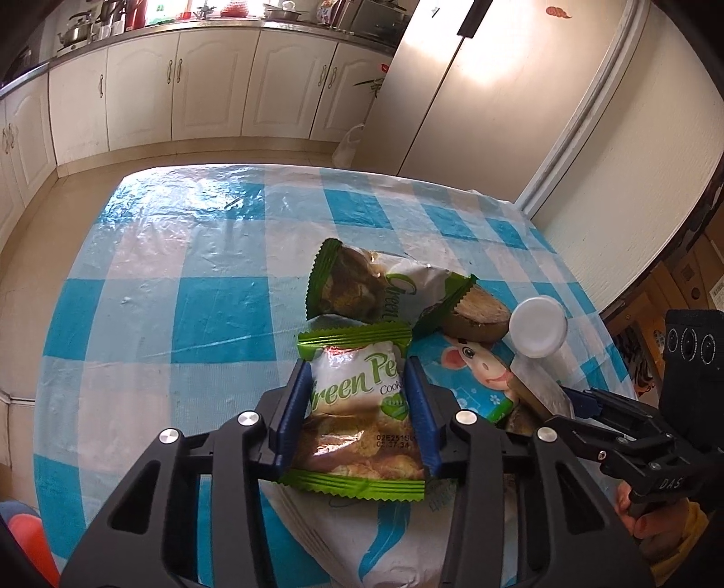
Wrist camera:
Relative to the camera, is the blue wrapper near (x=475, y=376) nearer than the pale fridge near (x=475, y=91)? Yes
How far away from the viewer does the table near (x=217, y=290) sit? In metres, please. The camera is 0.146 metres from the table near (x=217, y=290).
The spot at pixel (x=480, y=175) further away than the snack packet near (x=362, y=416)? Yes
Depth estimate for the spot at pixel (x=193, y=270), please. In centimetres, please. Approximately 14.8 centimetres.
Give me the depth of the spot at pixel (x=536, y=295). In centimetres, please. 26.1 centimetres or so.
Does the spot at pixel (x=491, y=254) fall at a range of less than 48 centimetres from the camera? Yes
